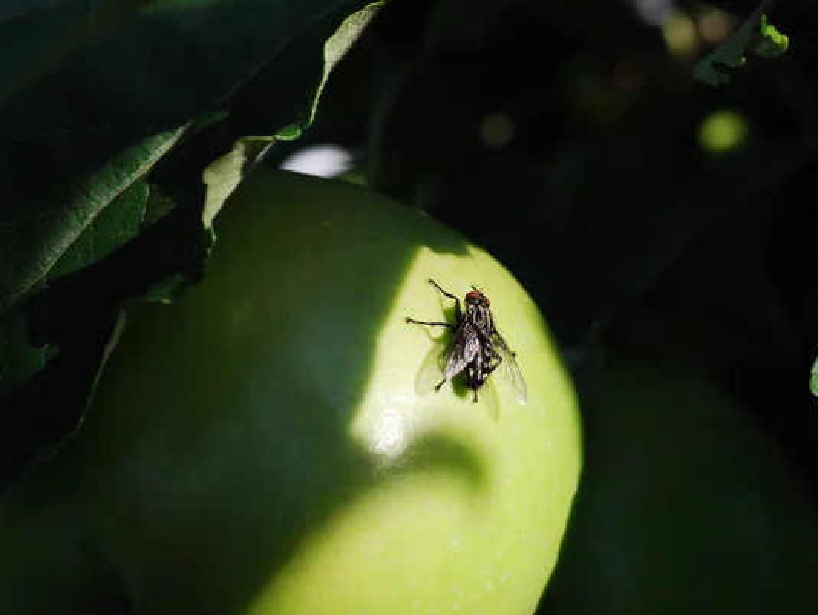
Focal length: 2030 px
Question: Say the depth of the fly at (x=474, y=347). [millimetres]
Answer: That's 181 millimetres.

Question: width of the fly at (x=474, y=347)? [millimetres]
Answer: 8 millimetres, roughly.

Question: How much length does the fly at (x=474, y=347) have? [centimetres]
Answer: Roughly 1.4 centimetres.

